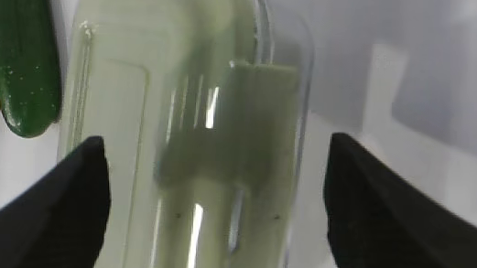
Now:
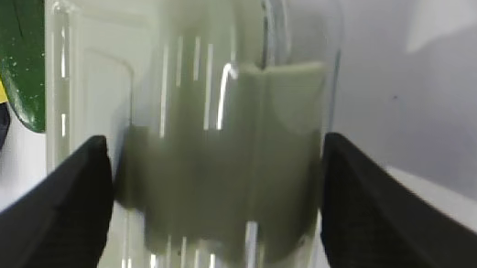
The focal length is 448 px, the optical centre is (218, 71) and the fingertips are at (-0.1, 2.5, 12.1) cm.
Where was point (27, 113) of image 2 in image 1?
[15, 118]
